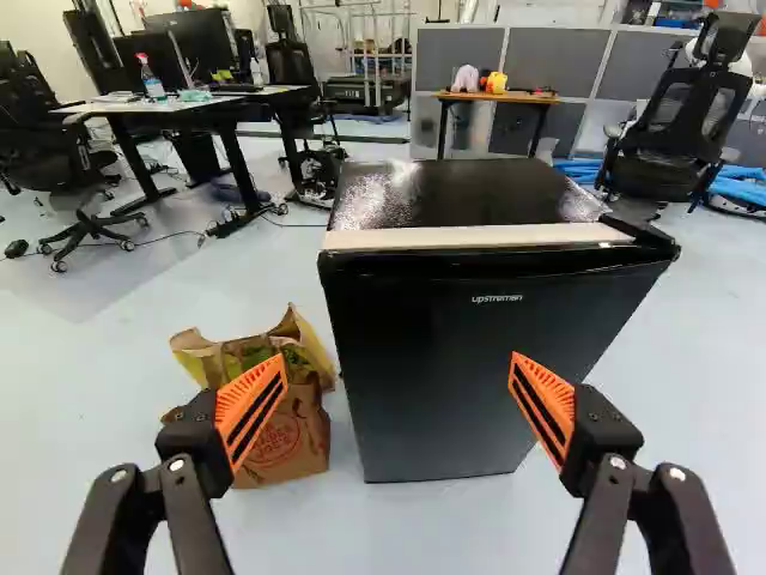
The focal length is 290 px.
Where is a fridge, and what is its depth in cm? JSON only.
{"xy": [467, 359], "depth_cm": 46.9}
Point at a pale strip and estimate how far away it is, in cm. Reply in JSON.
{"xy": [479, 237], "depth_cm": 37.8}
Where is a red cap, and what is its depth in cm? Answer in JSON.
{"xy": [143, 58], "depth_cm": 157.9}
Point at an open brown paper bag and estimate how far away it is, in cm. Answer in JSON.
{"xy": [281, 437], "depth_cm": 78.2}
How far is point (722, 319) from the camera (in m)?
1.346
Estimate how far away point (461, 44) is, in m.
2.298
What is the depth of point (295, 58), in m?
2.054
